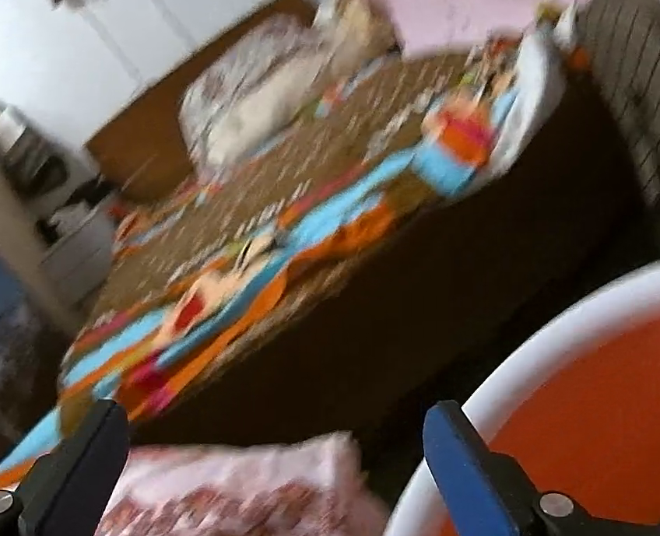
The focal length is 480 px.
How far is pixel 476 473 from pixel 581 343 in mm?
156

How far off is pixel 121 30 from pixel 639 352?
2.65 m

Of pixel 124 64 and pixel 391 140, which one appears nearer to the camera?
pixel 391 140

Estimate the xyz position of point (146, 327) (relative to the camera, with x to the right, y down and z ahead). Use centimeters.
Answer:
(-33.7, 11.0, 83.8)

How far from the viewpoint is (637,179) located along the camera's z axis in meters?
0.61

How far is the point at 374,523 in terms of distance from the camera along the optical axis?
231mm

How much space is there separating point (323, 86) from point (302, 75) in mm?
99

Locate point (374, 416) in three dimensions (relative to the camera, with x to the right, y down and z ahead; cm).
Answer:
(6.6, 20.8, 65.2)

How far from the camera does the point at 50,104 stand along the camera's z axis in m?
2.17

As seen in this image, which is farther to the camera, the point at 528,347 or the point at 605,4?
the point at 605,4

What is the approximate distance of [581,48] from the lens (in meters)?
0.56

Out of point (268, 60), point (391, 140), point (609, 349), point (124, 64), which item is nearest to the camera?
point (609, 349)

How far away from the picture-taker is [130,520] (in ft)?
0.70

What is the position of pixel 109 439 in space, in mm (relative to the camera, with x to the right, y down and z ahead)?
(-49, 39, 96)

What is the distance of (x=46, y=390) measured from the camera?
1.42m

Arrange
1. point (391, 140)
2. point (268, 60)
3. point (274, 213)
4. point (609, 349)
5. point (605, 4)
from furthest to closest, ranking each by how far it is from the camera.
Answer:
1. point (268, 60)
2. point (274, 213)
3. point (391, 140)
4. point (605, 4)
5. point (609, 349)

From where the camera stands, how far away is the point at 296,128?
1.75 meters

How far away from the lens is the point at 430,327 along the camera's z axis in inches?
24.87

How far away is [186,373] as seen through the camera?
1.982 feet

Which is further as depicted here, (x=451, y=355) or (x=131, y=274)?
(x=131, y=274)

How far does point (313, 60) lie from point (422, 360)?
1575 millimetres

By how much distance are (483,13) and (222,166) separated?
1.14m

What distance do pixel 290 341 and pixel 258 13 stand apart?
216.9 cm
